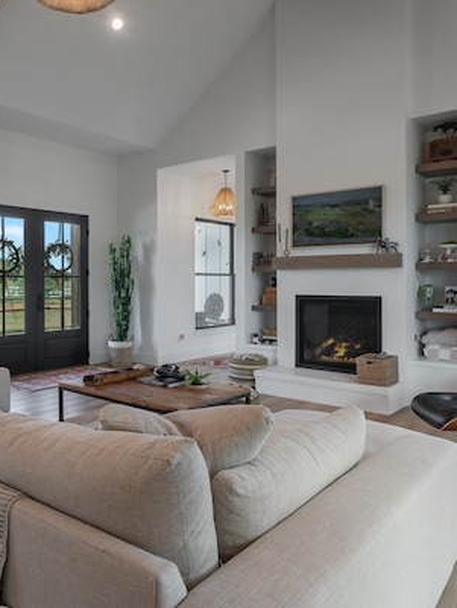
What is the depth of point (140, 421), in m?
1.472
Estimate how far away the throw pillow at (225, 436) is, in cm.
135.9
